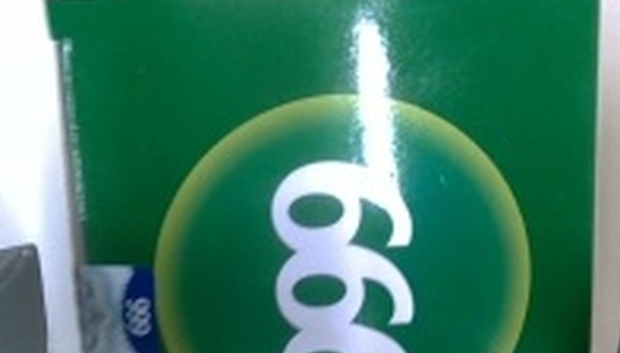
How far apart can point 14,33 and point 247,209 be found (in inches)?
5.03

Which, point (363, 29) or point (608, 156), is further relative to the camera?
point (608, 156)

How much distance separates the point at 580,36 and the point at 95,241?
0.07m

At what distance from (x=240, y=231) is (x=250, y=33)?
1.04 inches

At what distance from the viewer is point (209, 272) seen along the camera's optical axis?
0.08 metres

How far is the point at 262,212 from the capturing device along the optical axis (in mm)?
78

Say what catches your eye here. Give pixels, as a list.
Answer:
- box (332, 285)

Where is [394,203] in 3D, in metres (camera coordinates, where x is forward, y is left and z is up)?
(0.091, -0.011, -0.004)

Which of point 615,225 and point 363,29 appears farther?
point 615,225

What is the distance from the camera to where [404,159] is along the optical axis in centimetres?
8.9

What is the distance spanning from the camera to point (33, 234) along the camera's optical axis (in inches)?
7.15

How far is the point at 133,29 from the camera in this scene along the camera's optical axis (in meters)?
0.09

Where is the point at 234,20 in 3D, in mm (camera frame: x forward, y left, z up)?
(87, 10, 19)

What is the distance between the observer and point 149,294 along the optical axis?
0.251ft

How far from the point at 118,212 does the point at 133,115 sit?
0.054 feet

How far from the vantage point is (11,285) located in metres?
0.08

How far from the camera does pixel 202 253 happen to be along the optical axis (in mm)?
76
